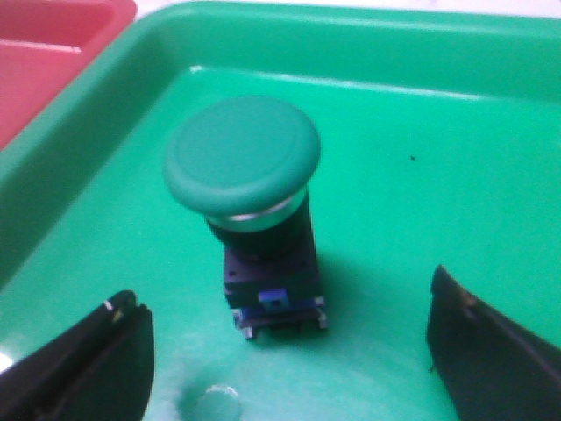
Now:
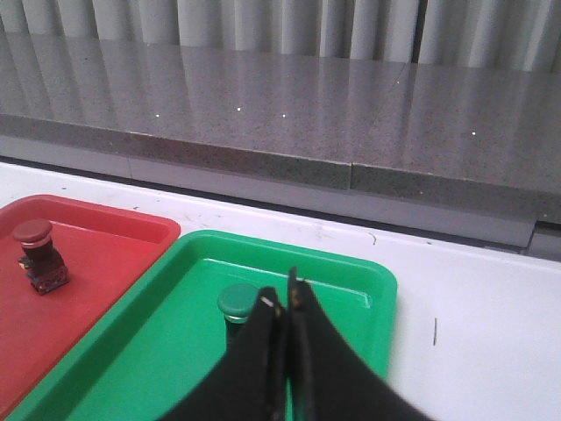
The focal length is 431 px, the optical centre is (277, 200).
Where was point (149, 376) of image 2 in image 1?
hidden
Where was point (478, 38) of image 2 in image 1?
out of view
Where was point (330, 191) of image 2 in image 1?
out of view
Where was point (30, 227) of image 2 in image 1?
out of view
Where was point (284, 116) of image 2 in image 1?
out of view
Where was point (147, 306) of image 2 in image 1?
[58, 174]
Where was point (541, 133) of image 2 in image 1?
out of view
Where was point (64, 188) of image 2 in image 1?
out of view
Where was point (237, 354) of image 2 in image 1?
on the gripper
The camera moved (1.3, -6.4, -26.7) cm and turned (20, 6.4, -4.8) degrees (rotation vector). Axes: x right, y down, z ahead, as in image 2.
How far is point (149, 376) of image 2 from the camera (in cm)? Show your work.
In image 1: hidden, so can't triangulate
Depth by eye ≈ 38.2 cm
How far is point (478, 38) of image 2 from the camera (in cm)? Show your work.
In image 1: out of view, so can't triangulate
Depth by eye ≈ 98.6 cm
